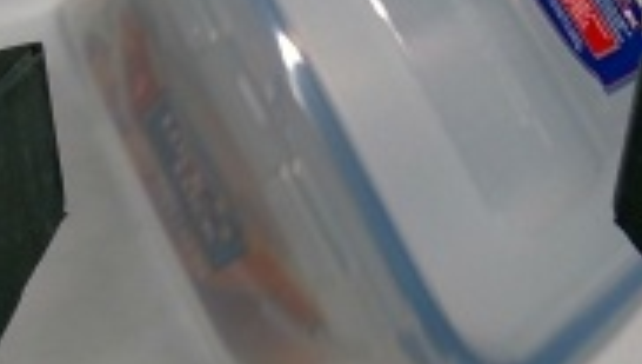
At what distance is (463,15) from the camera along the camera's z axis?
0.15 meters

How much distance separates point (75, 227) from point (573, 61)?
0.11 m

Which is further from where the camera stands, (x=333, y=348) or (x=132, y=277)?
(x=132, y=277)

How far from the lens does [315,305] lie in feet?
0.45

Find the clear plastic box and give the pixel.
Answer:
(389,75)

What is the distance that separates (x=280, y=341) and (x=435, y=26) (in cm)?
6.8

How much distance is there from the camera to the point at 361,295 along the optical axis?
123mm

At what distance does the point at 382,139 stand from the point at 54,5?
9.8cm

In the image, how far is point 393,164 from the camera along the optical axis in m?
0.12

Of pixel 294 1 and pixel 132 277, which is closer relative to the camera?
pixel 294 1

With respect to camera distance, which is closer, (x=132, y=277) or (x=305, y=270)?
(x=305, y=270)

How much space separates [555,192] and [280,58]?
2.39 inches

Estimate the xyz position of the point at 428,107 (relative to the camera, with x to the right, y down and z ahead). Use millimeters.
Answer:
(19, -13, 134)

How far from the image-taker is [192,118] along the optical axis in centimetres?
14.6

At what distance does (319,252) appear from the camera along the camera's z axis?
0.409ft

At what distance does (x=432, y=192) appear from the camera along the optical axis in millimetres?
128

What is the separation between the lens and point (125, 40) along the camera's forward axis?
0.512ft

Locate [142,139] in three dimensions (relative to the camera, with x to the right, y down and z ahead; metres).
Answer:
(-0.038, -0.009, 0.163)
